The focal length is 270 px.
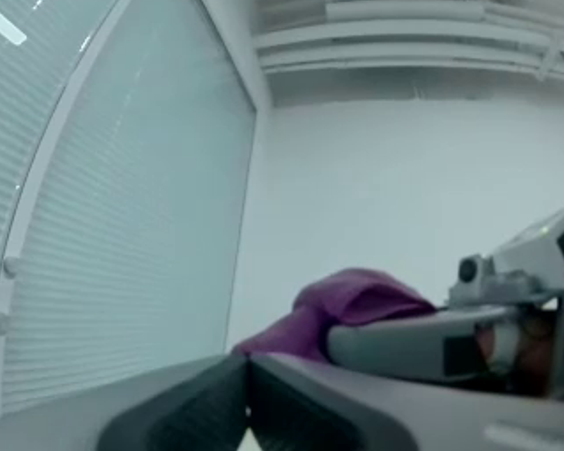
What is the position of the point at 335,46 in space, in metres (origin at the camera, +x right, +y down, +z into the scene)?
(0.380, -1.150, 1.567)

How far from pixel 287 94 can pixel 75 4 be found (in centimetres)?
178.5

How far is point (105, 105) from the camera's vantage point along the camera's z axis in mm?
556

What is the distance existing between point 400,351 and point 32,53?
71.4 cm

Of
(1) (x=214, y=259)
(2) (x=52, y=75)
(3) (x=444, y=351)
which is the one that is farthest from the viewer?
(1) (x=214, y=259)

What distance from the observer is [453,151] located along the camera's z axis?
1.59 meters

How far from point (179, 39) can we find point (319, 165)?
3.607 ft

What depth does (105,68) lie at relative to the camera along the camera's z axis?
0.54 meters

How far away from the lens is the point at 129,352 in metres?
0.67

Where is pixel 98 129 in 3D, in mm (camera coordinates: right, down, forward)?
(-450, -245, 544)

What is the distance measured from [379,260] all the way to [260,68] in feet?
4.82

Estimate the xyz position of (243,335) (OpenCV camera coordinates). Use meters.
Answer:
(-0.193, 0.583, 1.341)

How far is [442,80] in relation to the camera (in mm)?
1803

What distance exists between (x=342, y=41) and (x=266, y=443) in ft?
6.58

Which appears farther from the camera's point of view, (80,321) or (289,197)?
(289,197)

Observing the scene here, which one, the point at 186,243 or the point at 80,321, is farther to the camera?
the point at 186,243

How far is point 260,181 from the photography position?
5.516ft

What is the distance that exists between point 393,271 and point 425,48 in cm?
137.8

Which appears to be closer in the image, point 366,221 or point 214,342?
point 214,342

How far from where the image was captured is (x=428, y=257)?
1392 mm

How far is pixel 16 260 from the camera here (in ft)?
1.12

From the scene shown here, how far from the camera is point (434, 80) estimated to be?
71.46 inches

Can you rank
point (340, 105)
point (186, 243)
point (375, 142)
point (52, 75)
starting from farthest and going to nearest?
point (340, 105) → point (375, 142) → point (186, 243) → point (52, 75)
